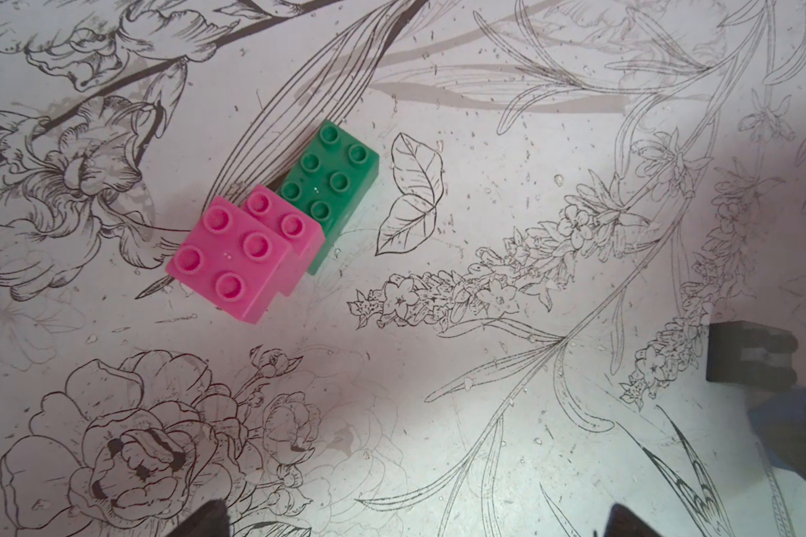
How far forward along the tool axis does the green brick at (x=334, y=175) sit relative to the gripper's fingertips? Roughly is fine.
12 cm.

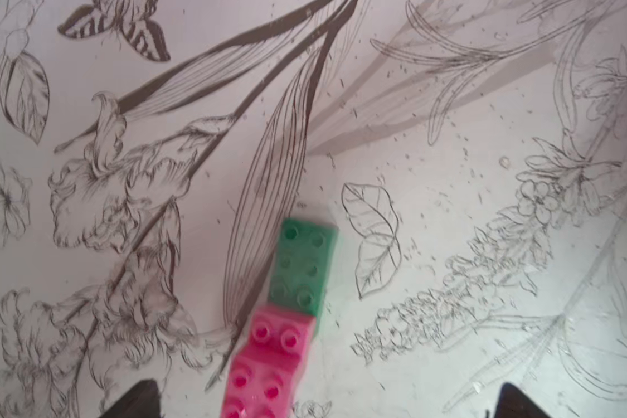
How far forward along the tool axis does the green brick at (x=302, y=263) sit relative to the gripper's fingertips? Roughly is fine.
11 cm.

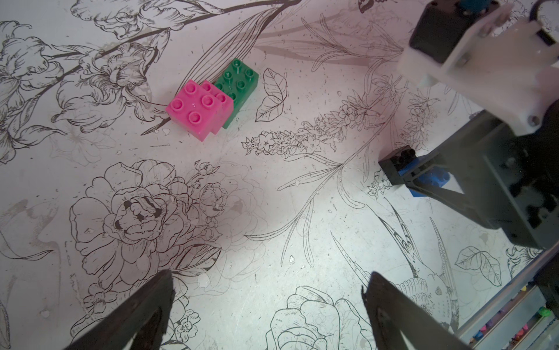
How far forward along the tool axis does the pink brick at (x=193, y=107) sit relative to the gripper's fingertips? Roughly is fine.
10 cm.

